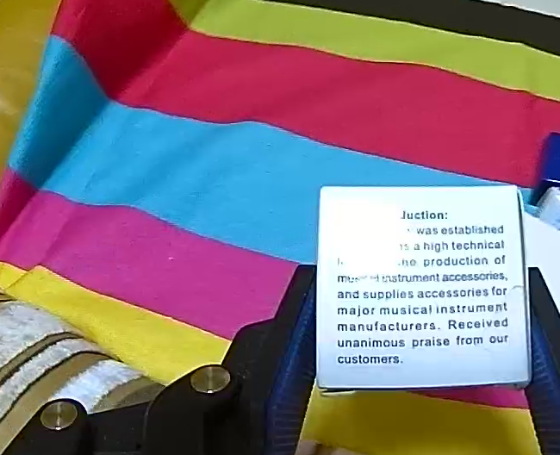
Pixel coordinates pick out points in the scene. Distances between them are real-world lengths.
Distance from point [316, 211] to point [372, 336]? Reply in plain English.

The vector from point [372, 336] to point [316, 211] has a length of 14.0 cm.

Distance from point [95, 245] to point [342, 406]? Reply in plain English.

The vector from point [342, 406] to point [95, 245] has a length of 12.5 cm.

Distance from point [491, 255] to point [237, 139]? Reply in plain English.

The vector from point [237, 139] to point [491, 255] has a length of 18.0 cm.

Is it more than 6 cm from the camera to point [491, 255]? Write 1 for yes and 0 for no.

1

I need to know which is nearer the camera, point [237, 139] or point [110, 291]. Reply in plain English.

In the depth comparison of point [237, 139] and point [110, 291], the closer one is point [110, 291].

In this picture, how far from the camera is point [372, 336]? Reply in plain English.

Point [372, 336] lies at roughly 9.4 cm from the camera.

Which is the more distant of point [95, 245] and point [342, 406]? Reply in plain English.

Between point [95, 245] and point [342, 406], the object deeper in the scene is point [95, 245].

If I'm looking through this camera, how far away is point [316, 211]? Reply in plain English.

The depth of point [316, 211] is 23.1 cm.

